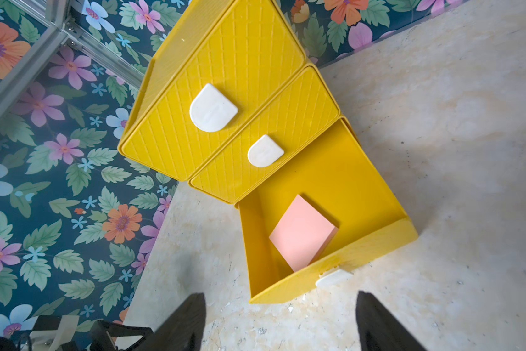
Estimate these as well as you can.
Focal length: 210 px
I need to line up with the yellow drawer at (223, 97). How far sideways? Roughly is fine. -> 5cm left, approximately.
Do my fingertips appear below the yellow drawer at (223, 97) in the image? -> Yes.
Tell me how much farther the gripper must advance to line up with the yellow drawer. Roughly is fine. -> The yellow drawer is 13cm ahead.
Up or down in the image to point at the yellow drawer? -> Shift up.
